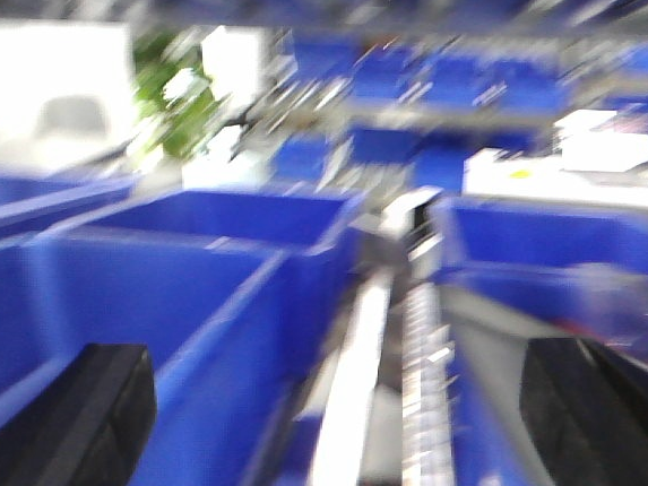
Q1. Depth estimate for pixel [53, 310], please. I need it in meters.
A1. 0.655 m

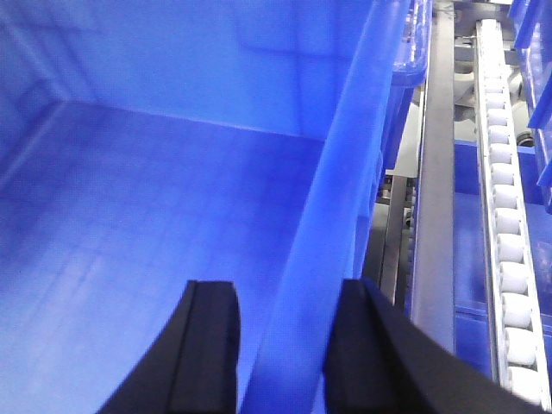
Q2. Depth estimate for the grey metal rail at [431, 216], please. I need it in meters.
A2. 0.411 m

